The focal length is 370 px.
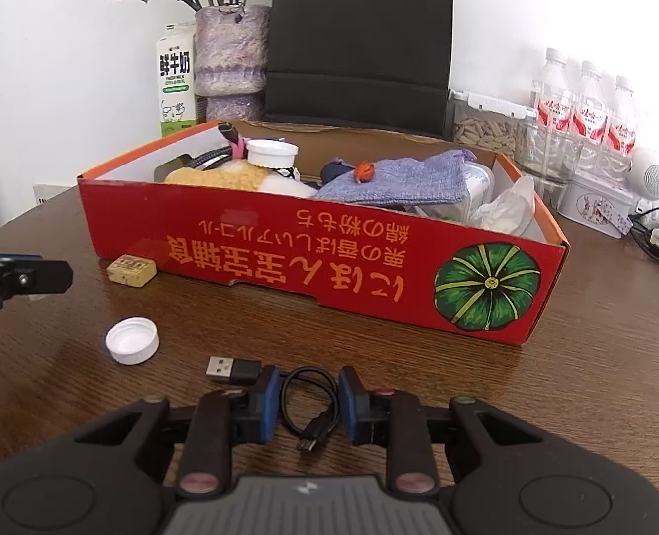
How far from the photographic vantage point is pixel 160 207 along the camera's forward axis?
21.2 cm

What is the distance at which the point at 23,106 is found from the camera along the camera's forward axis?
0.789 meters

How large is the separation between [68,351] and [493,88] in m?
0.607

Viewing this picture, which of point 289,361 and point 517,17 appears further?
point 517,17

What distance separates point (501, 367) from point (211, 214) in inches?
7.43

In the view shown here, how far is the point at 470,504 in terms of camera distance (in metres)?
0.047

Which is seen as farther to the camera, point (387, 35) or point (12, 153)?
point (12, 153)

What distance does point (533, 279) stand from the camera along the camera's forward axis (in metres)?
0.176

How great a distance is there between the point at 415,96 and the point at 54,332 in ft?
1.493

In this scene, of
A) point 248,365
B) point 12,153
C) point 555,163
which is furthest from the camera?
point 12,153

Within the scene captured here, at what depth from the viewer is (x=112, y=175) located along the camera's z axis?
0.254 meters

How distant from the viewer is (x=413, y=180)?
10.40 inches

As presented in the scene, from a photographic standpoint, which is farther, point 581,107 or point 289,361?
point 581,107

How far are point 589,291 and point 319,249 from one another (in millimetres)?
242

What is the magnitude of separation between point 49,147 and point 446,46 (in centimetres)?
108.9

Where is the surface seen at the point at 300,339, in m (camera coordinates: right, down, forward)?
(-0.016, 0.040, 0.199)

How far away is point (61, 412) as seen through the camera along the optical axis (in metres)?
0.137

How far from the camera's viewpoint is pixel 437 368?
0.186m

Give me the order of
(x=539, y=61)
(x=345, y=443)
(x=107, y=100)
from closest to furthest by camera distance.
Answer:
1. (x=345, y=443)
2. (x=539, y=61)
3. (x=107, y=100)

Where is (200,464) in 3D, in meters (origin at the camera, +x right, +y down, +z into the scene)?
(-0.023, 0.036, 0.057)

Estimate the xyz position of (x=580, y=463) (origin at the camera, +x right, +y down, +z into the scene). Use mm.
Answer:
(49, 37, 51)

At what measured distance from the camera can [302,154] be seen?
1.335 ft

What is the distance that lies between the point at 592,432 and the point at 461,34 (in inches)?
21.44
